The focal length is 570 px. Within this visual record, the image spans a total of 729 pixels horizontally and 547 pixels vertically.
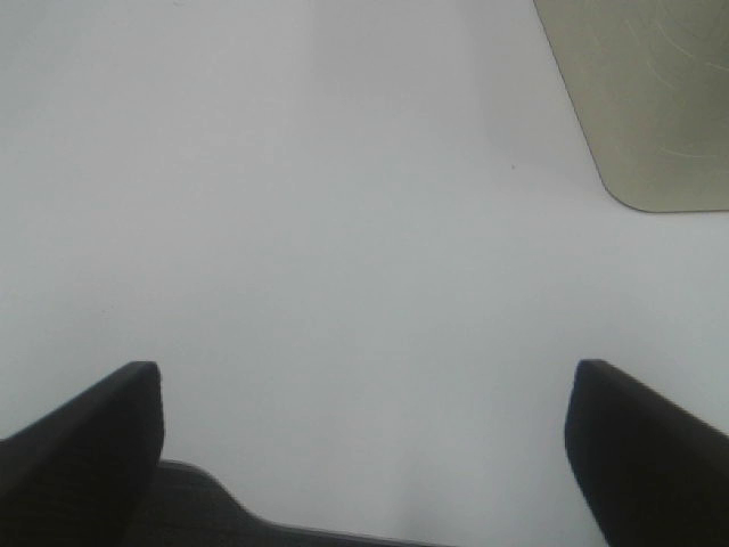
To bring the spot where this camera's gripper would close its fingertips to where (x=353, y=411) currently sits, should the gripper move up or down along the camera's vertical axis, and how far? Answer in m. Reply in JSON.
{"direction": "down", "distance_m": 0.061}

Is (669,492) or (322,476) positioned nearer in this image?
(669,492)

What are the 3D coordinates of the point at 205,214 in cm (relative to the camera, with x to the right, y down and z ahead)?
(-11.6, -2.8, 41.5)

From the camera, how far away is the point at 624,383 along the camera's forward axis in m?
0.105

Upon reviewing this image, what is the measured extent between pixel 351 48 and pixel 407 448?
1.174 feet

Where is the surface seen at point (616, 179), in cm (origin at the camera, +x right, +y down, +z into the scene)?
(18.0, -5.3, 41.0)

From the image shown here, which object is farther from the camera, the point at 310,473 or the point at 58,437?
the point at 310,473

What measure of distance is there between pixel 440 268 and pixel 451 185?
0.247 ft

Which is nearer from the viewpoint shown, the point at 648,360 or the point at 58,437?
the point at 58,437

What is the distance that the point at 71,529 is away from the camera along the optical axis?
0.086m

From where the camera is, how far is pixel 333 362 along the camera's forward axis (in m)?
0.350

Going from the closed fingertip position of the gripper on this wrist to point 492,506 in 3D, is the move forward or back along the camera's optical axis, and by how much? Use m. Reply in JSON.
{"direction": "forward", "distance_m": 0.184}

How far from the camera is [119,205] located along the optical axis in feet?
1.382

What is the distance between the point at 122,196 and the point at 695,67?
1.253ft

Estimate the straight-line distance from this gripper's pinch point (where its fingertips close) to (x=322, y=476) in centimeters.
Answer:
21.5

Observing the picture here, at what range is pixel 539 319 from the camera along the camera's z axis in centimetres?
36.5

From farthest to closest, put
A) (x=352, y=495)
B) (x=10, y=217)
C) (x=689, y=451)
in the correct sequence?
1. (x=10, y=217)
2. (x=352, y=495)
3. (x=689, y=451)

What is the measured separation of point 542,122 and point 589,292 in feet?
0.520

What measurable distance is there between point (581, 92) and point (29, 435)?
45.4 cm

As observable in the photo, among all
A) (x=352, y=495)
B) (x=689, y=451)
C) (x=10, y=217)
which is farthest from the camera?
(x=10, y=217)

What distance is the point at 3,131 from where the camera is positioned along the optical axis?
46.5 cm

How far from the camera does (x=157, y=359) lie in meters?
0.353

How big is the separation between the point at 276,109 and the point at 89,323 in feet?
0.728

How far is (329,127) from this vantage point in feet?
1.524

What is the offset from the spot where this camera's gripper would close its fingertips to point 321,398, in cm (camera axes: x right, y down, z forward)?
(-2.6, 5.4, 21.7)

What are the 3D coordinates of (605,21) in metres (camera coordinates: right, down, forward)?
(0.165, -0.160, 0.394)

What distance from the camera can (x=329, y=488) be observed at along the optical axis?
31.0 centimetres
